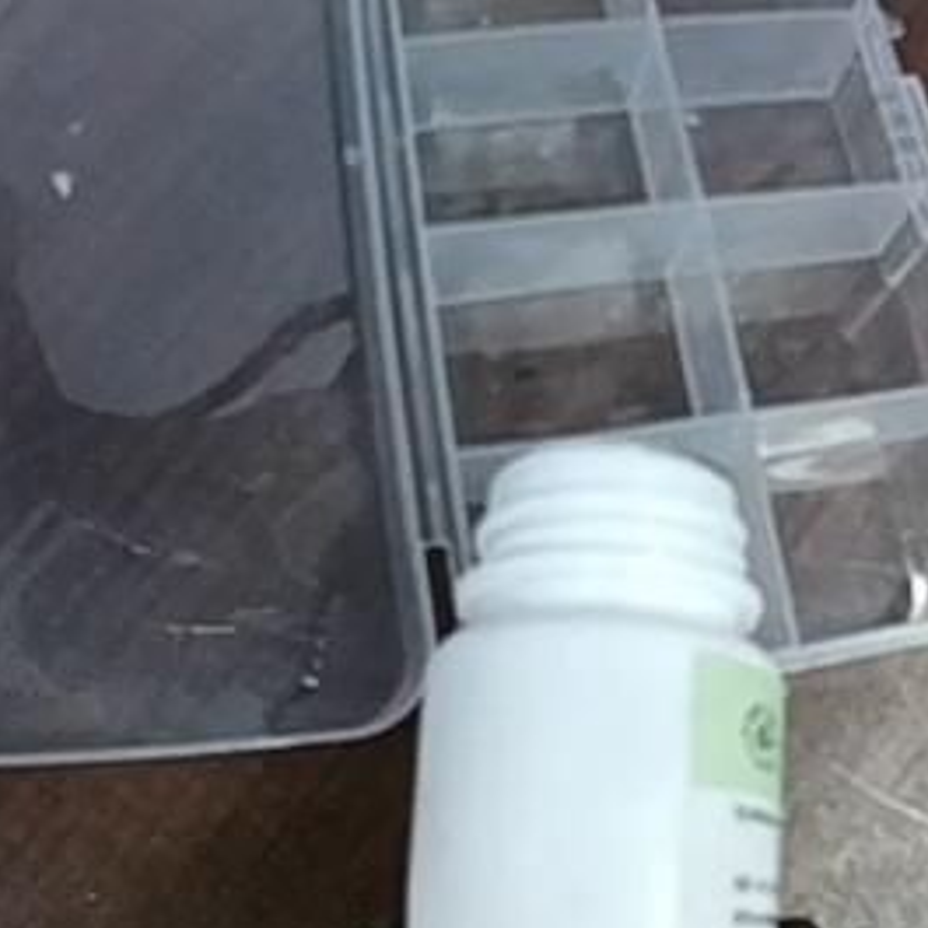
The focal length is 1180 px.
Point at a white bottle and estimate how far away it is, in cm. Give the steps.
Pixel: (600, 733)
Edges: (421, 748), (778, 763)
Size in pixels = sqrt((778 - 421)^2 + (763 - 748)^2) = 357 px
True size: about 2.6 cm
Depth = focal length * true size / size in pixels = 1180 * 2.6 / 357 = 8.6 cm
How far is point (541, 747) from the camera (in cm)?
7.9
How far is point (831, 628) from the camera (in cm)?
13.4
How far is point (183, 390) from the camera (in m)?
0.136
